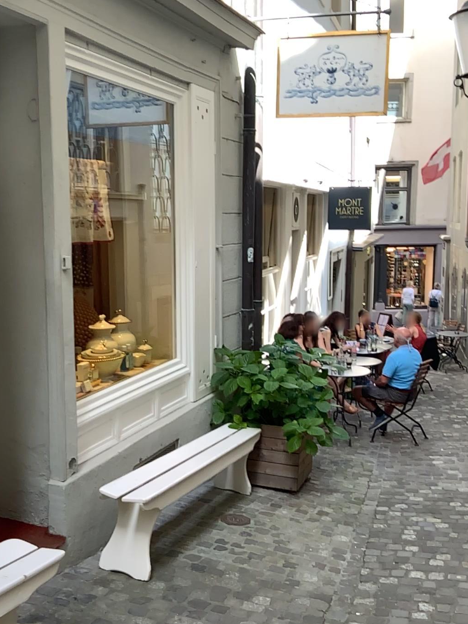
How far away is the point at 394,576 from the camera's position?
398cm

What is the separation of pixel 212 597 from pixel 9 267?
195cm

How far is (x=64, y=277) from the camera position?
12.3 ft

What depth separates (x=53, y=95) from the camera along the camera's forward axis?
3566 millimetres

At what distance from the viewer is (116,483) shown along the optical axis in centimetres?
382

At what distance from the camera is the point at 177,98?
4.98 metres

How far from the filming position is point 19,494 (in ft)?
12.7

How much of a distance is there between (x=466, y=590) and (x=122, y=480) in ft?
6.16

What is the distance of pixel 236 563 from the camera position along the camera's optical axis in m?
4.06

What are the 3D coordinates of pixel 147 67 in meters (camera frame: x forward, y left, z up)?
(4.49, 0.53, 1.49)

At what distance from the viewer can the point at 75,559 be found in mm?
3812

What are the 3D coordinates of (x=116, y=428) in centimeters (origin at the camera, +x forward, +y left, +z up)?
(435, 70, -70)

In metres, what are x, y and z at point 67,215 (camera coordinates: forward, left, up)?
(4.46, 1.01, 0.58)

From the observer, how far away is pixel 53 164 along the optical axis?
11.8ft
